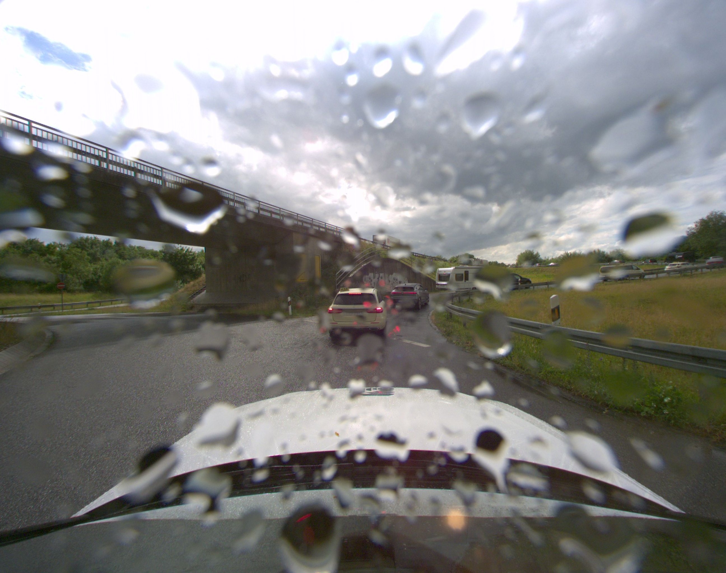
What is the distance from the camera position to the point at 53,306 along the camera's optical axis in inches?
1203

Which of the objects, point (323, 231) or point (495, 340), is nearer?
point (495, 340)

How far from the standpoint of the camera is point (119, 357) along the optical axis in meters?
6.16

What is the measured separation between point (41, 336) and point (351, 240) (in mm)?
24181

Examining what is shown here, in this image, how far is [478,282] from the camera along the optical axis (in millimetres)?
26494

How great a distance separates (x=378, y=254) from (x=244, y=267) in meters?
12.9

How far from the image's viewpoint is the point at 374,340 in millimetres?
7631

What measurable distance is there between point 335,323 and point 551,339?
16.6ft

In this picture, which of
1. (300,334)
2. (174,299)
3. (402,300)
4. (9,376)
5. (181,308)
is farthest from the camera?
(174,299)

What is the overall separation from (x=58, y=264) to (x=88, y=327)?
54.6 m

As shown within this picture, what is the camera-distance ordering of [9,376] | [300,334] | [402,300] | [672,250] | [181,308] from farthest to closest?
[672,250] > [181,308] > [402,300] > [300,334] > [9,376]

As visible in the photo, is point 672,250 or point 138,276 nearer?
point 138,276

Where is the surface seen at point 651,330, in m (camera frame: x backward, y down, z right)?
(-8.10, 1.33, 8.46)

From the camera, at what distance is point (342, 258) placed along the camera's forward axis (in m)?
26.2

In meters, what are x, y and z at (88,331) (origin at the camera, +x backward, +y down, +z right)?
(-10.33, 1.77, -10.63)

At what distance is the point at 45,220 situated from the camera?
1420 cm

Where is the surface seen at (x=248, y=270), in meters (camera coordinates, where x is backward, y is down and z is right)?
(-25.35, -1.30, -11.18)

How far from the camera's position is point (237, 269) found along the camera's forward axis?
25834mm

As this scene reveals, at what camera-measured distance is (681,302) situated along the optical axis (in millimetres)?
16199

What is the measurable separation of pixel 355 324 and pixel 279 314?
29.4 ft

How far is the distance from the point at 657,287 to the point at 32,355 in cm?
3392

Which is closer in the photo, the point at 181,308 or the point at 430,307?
the point at 430,307

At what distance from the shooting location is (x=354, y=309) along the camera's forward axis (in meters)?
7.80
